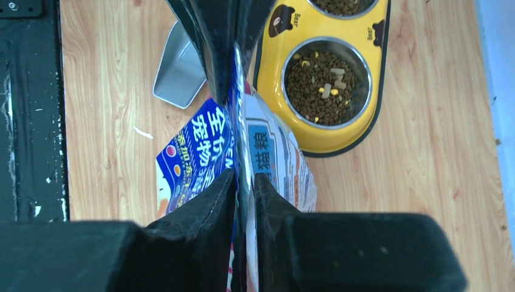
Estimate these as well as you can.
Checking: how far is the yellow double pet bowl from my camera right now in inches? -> The camera is 15.1 in from the yellow double pet bowl.
